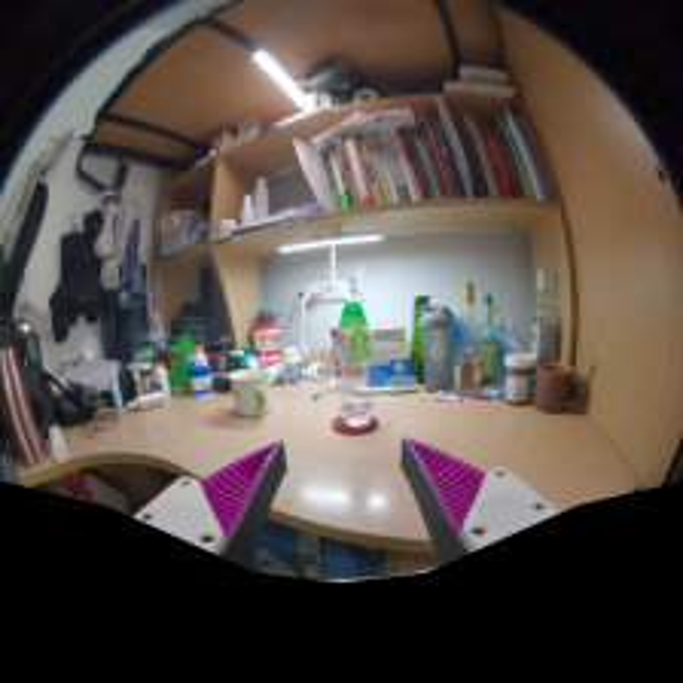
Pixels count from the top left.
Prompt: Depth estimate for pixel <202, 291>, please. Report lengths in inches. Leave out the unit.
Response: 43.8

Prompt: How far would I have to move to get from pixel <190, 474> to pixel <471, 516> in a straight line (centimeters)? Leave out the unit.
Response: 40.3

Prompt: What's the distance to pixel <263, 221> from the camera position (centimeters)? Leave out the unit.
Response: 55.8

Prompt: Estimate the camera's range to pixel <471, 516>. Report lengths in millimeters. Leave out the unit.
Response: 68

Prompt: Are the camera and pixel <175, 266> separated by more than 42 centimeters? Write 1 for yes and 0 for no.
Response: 1

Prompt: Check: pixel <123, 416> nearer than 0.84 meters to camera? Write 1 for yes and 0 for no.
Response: 1

